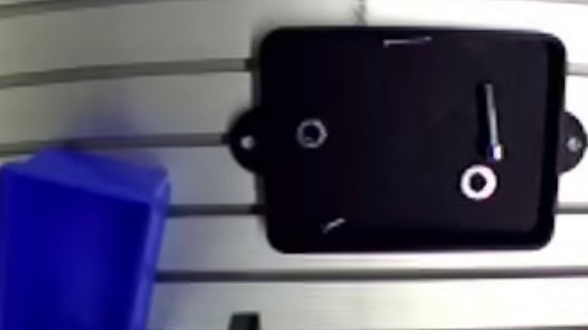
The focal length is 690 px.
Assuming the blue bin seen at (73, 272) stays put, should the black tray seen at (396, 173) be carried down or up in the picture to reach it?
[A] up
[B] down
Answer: [B]
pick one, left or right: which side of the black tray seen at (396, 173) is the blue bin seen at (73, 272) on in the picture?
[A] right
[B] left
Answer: [B]
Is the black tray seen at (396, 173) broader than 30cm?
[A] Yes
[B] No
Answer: [B]
